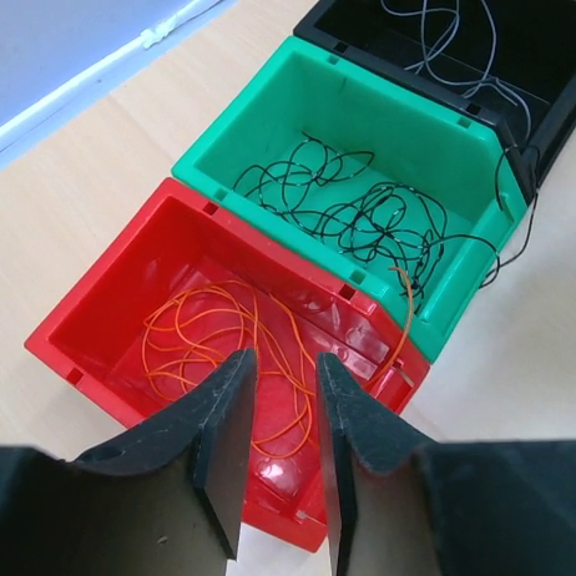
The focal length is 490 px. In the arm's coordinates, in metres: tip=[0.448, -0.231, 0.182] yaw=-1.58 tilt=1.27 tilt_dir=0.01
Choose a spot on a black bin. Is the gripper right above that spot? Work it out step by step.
Black bin: at (546, 65)
Where the gripper would land: (316, 430)
Error right in the picture ~ 0.169 m
Error up in the picture ~ 0.241 m
Picture right, in the arm's axes = (cos(yaw), sin(yaw)) = (cos(-1.58), sin(-1.58)) = (-0.009, -1.000)
Picture up, in the arm's axes = (-sin(yaw), cos(yaw)) = (1.000, -0.009)
Move = error right * picture right + error up * picture up = 0.169 * (-0.009, -1.000) + 0.241 * (1.000, -0.009) = (0.239, -0.171) m
Goal = tip + move = (0.448, -0.231) + (0.239, -0.171) = (0.687, -0.402) m
Distance to move = sqrt(0.239**2 + (-0.171)**2) = 0.294 m
Lined up (within 0.02 m)? 0.294 >= 0.02, so no
